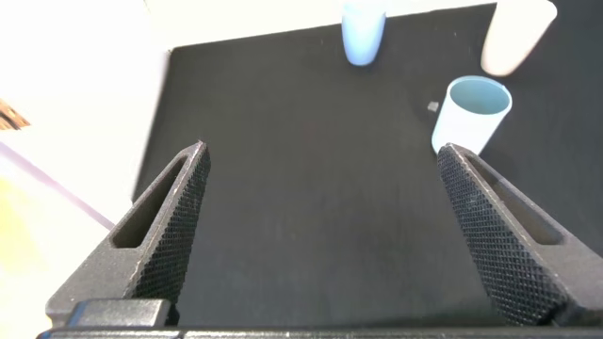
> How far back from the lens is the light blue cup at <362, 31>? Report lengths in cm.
Close to 51.1 centimetres.
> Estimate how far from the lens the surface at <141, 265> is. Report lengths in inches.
The depth is 2.9 inches.
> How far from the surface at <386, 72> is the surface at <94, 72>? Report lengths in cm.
Around 47.2 centimetres, point to point.
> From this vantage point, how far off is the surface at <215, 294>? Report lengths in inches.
13.7 inches, roughly.
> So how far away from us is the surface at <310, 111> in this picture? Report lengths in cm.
Maybe 51.8 centimetres.
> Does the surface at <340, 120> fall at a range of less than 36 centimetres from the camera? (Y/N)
N.
